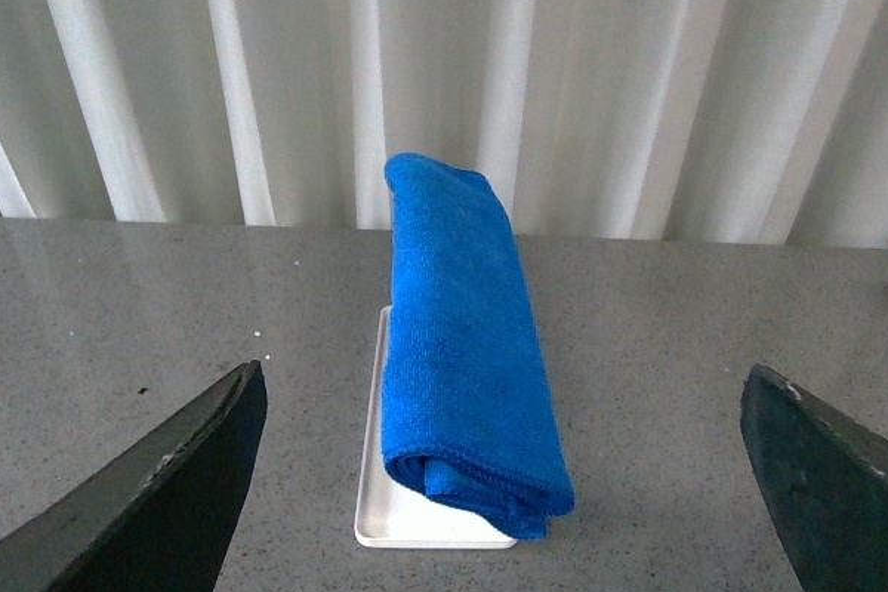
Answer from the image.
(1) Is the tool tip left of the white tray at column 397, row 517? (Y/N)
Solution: N.
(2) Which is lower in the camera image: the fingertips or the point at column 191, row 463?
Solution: The point at column 191, row 463.
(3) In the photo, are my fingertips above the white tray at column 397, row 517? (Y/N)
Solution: Y.
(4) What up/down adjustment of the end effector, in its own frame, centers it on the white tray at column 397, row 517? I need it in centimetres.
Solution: 26.8 down
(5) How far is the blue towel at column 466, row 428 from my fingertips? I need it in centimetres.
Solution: 21.0
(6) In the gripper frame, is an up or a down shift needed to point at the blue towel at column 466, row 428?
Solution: down
